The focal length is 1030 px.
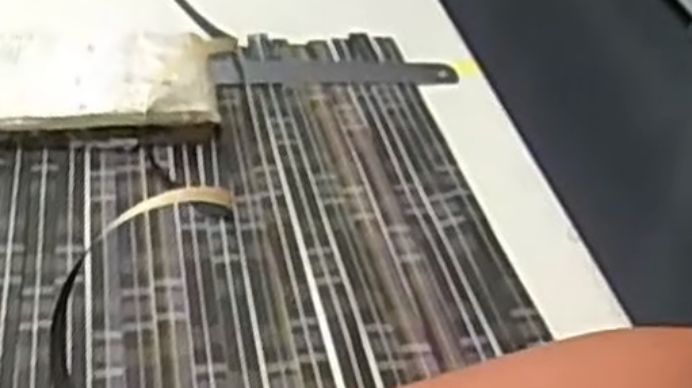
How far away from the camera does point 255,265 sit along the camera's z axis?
1.905 ft

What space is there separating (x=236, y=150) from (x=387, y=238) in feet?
0.412

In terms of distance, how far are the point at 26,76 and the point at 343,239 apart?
223 mm

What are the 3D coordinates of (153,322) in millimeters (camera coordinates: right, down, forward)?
(-98, 66, 528)

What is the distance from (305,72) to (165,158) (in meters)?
0.146

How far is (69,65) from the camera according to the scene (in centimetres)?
66.2

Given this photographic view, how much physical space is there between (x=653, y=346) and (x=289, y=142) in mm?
335

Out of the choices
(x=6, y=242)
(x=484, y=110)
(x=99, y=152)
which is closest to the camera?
(x=6, y=242)

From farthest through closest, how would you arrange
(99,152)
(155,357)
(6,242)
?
(99,152) > (6,242) > (155,357)

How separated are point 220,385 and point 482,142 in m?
0.286

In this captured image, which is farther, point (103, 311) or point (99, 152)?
point (99, 152)

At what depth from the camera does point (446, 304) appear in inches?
22.03

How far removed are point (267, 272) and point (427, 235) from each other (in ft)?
0.331

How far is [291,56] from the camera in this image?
30.43 inches

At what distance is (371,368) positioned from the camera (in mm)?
520

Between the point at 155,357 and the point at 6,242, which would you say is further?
the point at 6,242

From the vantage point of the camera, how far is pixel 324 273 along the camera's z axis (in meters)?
0.574

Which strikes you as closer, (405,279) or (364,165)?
(405,279)

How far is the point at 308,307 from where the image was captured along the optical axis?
548mm

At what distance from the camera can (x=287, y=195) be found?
0.631 meters

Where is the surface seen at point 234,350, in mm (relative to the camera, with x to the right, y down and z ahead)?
(-55, 78, 513)

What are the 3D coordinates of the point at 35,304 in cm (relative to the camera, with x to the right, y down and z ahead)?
(-15.9, 5.7, 53.1)

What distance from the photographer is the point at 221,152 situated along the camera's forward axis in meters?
0.672
